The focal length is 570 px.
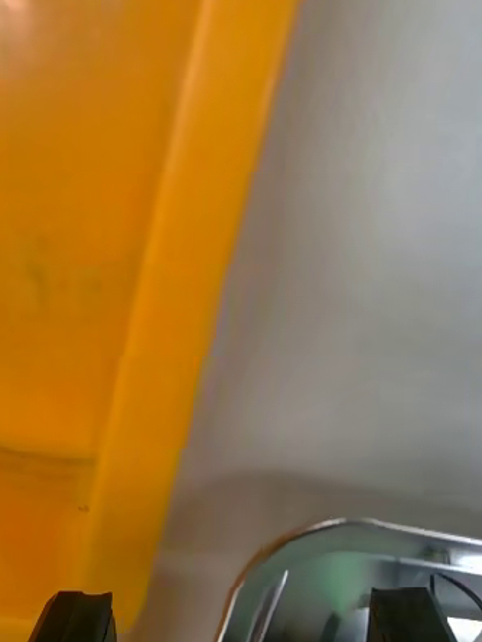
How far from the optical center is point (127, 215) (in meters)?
0.169

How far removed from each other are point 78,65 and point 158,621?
19.7 centimetres

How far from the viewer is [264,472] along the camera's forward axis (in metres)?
0.203

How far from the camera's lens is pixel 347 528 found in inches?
7.02

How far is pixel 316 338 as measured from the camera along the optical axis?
190 millimetres

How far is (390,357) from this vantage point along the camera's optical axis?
0.195m

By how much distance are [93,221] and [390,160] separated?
0.092m

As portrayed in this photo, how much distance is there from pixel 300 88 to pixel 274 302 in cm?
6.4

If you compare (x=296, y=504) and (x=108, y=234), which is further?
(x=296, y=504)

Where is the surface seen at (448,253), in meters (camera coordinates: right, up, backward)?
(0.068, 0.022, -0.186)

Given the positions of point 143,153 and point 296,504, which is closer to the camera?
point 143,153

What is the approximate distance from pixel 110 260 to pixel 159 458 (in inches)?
2.90

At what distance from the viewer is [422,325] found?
19.2 cm

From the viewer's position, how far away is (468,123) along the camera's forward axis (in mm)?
174

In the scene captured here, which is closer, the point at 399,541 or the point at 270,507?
the point at 399,541

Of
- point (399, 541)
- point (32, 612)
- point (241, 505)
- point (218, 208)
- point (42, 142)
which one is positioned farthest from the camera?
point (241, 505)

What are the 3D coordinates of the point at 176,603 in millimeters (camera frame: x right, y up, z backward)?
(-25, -110, -215)

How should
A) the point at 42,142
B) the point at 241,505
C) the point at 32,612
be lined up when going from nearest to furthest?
the point at 32,612
the point at 42,142
the point at 241,505

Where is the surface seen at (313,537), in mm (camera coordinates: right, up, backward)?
(23, -69, -177)

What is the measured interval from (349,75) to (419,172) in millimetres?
36

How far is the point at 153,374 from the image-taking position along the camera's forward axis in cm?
11.5

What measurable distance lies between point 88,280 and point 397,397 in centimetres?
11.2

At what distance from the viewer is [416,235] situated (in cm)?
18.3
